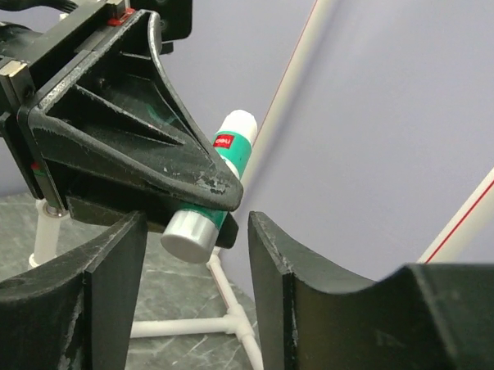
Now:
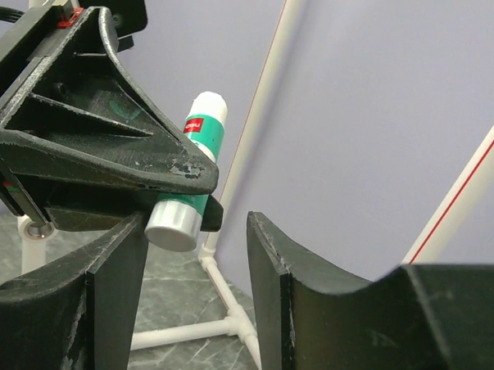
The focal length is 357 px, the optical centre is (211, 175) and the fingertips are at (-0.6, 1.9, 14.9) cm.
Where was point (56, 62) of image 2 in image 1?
[103, 58]
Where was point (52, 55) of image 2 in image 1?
[100, 50]
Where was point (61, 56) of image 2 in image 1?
[108, 53]
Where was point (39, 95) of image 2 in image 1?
[82, 87]
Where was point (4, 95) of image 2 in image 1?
[49, 82]
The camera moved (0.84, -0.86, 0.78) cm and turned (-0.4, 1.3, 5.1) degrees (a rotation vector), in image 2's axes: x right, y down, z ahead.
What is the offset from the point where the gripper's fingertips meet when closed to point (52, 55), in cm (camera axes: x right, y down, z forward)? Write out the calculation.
Match in image 1: (100, 50)
Lens distortion: small
Corrected for the turn = (100, 50) rotated by (0.4, -1.3, -5.1) degrees = (80, 57)
Shift in x = 80 − 52 = 28 px
Pixels from centre = 80 − 211 = -131 px
Depth = (focal length × move right − pixels from centre × move ahead) ÷ shift = (357 × 0.84 − (-131) × 0.78) ÷ 28 = (299.88 − (-102.18)) ÷ 28 = 402.06 ÷ 28 = 14.4 cm
Right of the camera = (x − centre x) × depth ÷ focal length = (52 − 211) × 14.4 ÷ 357 = -6.4 cm
Down from the camera = (y − centre y) × depth ÷ focal length = (55 − 175) × 14.4 ÷ 357 = -4.8 cm
From the fingertips = (right, down, depth) − fingertips = (-6.4, -4.8, 14.4) − (-0.6, 1.9, 14.9) = (-5.8, -6.7, -0.5) cm
Would closing now pinch that exact spot? no
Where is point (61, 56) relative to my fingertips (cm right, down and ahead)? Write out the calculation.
Match in image 1: (108, 53)
Lens distortion: small
Corrected for the turn = (108, 53) rotated by (0.4, -1.3, -5.1) degrees = (88, 59)
Shift in x = 88 − 61 = 27 px
Pixels from centre = 88 − 211 = -123 px
Depth = (focal length × move right − pixels from centre × move ahead) ÷ shift = (357 × 0.84 − (-123) × 0.78) ÷ 27 = (299.88 − (-95.94)) ÷ 27 = 395.82 ÷ 27 = 14.7 cm
Right of the camera = (x − centre x) × depth ÷ focal length = (61 − 211) × 14.7 ÷ 357 = -6.2 cm
Down from the camera = (y − centre y) × depth ÷ focal length = (56 − 175) × 14.7 ÷ 357 = -4.9 cm
From the fingertips = (right, down, depth) − fingertips = (-6.2, -4.9, 14.7) − (-0.6, 1.9, 14.9) = (-5.6, -6.8, -0.2) cm
Would closing now pinch that exact spot? no
